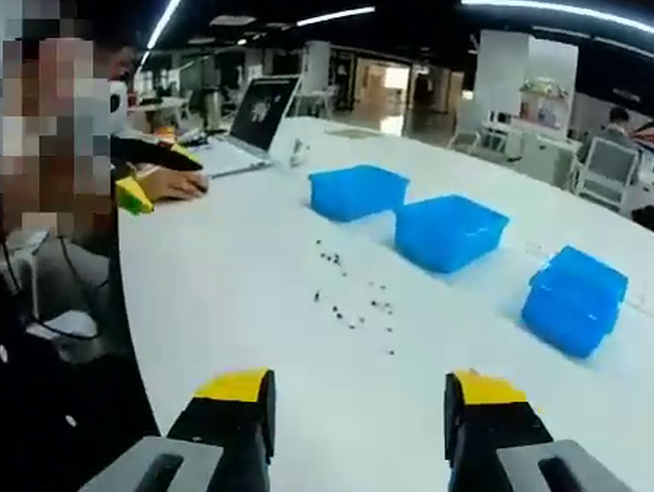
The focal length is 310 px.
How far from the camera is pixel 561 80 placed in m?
2.545

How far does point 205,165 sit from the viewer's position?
2.535ft

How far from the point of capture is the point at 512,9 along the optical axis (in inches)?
107.48

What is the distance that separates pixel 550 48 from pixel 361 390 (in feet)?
14.646

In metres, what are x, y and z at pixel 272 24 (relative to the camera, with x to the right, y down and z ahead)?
(-1.052, -3.791, 4.254)

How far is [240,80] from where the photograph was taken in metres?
4.708

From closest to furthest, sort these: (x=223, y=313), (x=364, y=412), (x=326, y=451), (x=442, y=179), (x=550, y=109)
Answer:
(x=326, y=451) → (x=364, y=412) → (x=223, y=313) → (x=442, y=179) → (x=550, y=109)

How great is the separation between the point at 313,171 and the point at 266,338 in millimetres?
558

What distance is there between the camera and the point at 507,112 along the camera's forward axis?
152.12 inches

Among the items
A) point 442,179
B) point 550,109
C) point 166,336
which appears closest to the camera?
point 166,336

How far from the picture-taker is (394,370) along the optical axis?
0.259m

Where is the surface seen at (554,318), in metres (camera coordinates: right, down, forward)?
(0.249, 0.085, 0.267)

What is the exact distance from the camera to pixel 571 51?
7.605 ft

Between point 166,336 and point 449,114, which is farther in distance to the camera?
point 449,114

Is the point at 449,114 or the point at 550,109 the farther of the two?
the point at 449,114

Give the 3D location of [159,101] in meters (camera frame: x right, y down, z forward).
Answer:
(-3.105, -2.521, 4.504)

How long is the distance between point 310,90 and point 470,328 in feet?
17.125

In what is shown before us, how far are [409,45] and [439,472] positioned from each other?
5325mm

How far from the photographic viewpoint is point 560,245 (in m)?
0.474

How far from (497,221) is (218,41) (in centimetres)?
571.6

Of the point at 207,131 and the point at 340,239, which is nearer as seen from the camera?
the point at 340,239

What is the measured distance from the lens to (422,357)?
272 mm

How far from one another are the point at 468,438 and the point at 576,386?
0.923 ft
